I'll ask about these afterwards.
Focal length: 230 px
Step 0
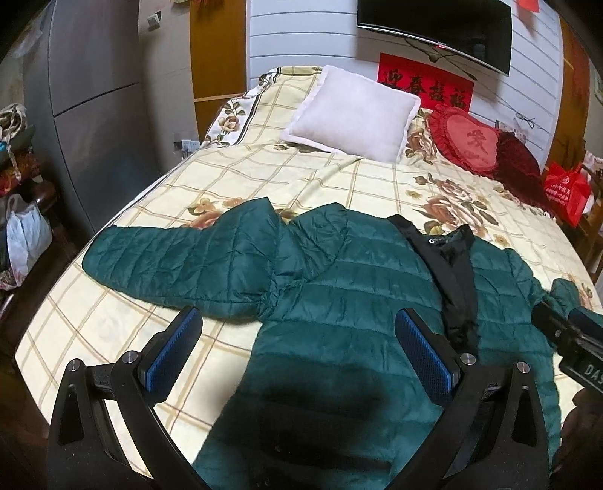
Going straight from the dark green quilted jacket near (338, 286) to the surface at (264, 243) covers ten centimetres.
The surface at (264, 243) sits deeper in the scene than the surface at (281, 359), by seven centimetres.
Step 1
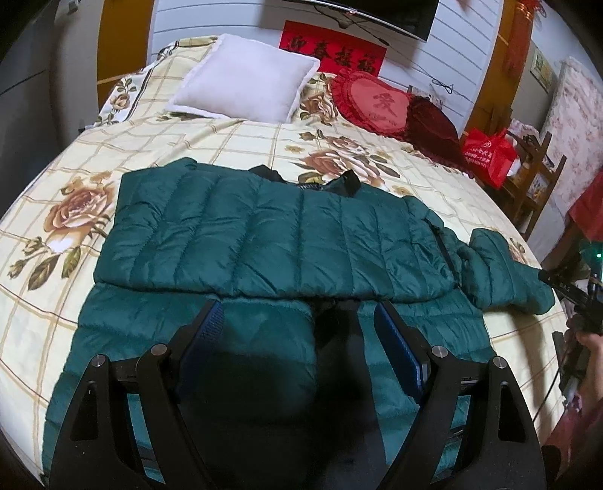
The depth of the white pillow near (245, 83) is fifty-six centimetres.
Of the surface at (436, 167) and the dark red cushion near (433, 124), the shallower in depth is the surface at (436, 167).
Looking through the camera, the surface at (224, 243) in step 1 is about twenty centimetres away.
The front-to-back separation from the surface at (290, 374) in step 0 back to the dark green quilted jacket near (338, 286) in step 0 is eight centimetres.
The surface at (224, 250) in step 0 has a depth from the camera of twenty-six centimetres.
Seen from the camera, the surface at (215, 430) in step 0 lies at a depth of fourteen centimetres.
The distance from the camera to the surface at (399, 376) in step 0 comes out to nineteen centimetres.
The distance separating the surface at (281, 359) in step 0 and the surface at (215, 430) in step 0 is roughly ten centimetres.
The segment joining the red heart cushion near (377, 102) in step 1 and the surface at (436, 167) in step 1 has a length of forty-four centimetres.
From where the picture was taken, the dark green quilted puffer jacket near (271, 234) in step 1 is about twenty-one centimetres away.
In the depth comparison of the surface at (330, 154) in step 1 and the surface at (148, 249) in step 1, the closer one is the surface at (148, 249) in step 1.
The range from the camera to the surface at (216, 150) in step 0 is sixty-three centimetres.
